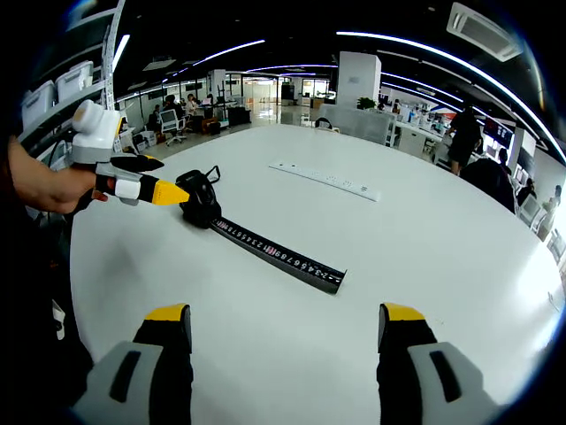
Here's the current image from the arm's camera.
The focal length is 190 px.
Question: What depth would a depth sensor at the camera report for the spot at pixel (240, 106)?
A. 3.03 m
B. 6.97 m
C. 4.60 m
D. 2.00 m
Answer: C

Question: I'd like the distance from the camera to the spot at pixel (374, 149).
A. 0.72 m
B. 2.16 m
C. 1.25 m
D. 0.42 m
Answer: A

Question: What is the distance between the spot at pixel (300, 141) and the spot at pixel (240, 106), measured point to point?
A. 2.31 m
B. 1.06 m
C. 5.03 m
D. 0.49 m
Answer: C

